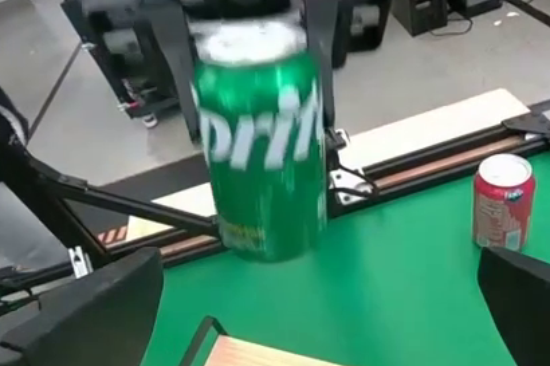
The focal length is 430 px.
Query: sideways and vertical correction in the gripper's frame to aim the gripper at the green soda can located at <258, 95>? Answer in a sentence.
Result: To center the green soda can located at <258, 95> on the tool axis, the gripper moves 1.9cm to the left and 2.7cm up.
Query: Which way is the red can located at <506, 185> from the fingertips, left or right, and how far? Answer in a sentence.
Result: With respect to the gripper tips, the lateral displacement of the red can located at <506, 185> is 24.4cm to the right.
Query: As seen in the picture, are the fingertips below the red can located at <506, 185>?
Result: Yes.
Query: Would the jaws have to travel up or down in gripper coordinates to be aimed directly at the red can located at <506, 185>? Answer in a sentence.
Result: In gripper coordinates, pointing straight at the red can located at <506, 185> requires the gripper to move down.
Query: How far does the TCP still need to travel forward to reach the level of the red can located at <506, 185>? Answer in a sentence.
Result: The along-axis distance from the fingertips to the red can located at <506, 185> works out to 35.3cm.
